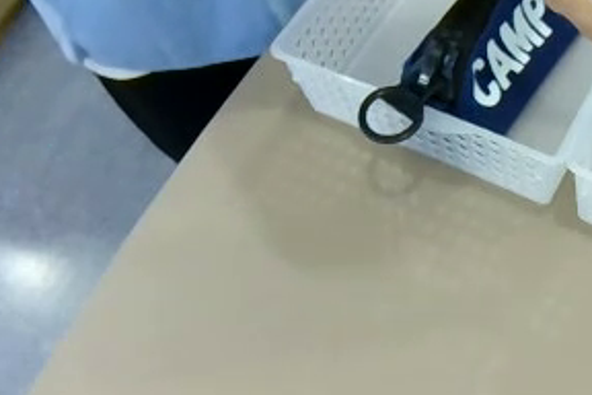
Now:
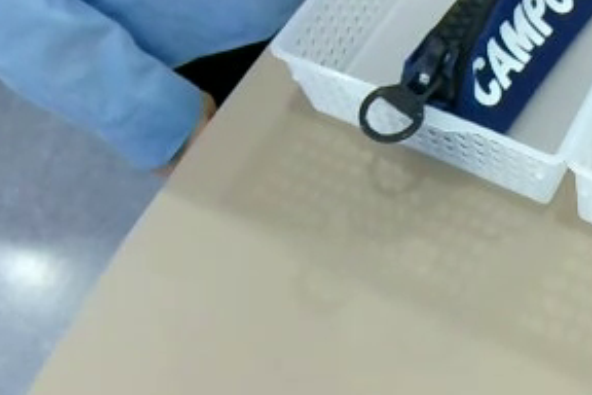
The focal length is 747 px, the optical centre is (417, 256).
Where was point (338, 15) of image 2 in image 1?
[338, 16]
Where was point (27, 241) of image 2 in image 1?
[27, 242]
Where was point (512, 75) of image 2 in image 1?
[512, 76]
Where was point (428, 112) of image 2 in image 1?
[428, 113]
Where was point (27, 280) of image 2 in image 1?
[27, 281]
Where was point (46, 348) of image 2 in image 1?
[46, 349]
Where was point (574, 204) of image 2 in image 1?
[573, 205]
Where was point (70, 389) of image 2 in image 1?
[71, 389]
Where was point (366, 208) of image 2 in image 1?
[366, 209]
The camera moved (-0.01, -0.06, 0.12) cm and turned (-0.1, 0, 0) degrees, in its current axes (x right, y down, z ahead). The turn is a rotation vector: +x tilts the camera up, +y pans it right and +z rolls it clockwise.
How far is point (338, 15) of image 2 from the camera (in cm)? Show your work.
In image 1: (338, 16)
Lens distortion: too large to triangulate
Depth by eye ≈ 52.8 cm
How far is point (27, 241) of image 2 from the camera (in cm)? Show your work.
In image 1: (27, 242)
Lens distortion: too large to triangulate
Depth by eye ≈ 166.8 cm
